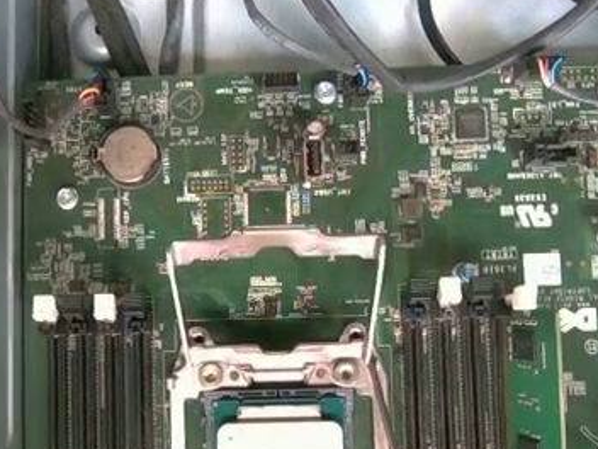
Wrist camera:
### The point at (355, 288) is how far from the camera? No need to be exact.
24 centimetres.

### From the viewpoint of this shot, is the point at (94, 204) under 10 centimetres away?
No.

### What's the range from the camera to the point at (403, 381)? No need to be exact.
23 centimetres.

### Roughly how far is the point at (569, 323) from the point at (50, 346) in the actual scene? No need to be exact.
18 centimetres.

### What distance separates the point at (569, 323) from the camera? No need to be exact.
24 centimetres.

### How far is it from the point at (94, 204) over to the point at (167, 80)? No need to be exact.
5 centimetres.

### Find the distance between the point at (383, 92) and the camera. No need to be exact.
25 centimetres.

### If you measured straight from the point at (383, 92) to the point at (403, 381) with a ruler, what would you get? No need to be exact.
10 centimetres.

